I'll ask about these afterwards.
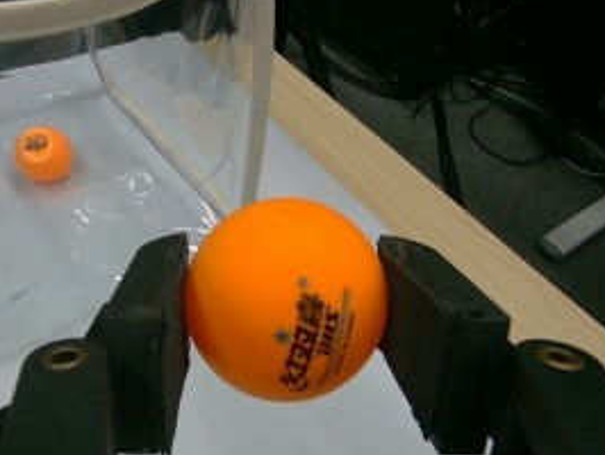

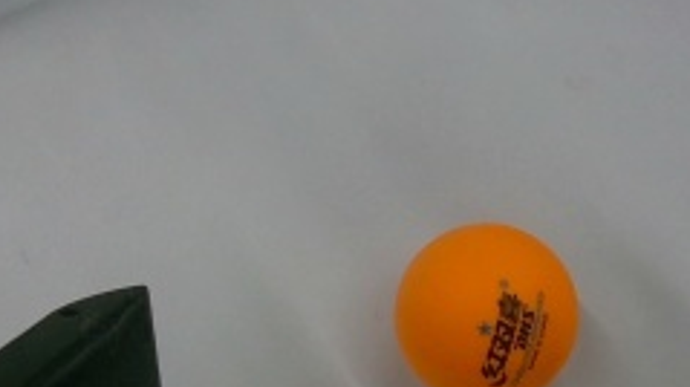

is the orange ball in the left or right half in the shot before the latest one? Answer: left
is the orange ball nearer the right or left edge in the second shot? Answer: right
